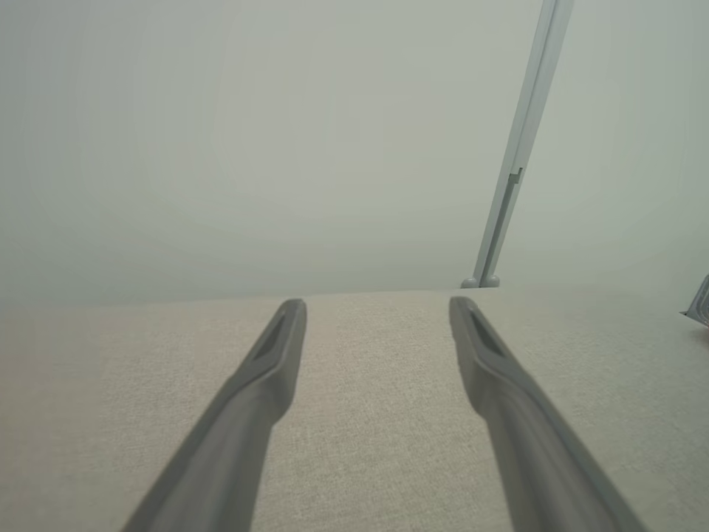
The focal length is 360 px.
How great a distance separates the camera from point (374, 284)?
0.797 meters

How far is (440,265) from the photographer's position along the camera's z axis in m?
0.824

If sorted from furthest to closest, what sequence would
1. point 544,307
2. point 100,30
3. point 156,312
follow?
point 100,30 → point 544,307 → point 156,312

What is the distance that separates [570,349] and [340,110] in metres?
0.513

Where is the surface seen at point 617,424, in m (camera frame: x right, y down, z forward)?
(0.211, 0.127, 0.267)

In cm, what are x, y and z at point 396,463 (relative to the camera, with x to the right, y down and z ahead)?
(2.6, 12.5, 22.2)

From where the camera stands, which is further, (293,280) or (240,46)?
(293,280)

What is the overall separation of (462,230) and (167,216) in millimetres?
579

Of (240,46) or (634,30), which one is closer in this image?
(240,46)

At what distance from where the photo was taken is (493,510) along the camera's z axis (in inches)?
7.82

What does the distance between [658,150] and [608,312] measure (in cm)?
65.8

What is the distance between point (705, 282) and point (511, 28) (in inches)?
46.34

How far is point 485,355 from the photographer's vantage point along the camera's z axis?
0.079 meters

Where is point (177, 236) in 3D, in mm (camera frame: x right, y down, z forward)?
(-307, -52, 654)

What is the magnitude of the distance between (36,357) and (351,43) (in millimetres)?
584

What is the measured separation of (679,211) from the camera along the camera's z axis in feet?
3.143

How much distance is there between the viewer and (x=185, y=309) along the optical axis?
38.3 centimetres

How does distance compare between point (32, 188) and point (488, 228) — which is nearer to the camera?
point (32, 188)

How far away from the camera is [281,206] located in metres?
0.678

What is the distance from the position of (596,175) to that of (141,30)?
3.062 feet

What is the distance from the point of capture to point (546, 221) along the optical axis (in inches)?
33.42

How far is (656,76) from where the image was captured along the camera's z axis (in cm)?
75.5

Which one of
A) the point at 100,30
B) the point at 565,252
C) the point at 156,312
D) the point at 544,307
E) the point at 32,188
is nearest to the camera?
the point at 156,312
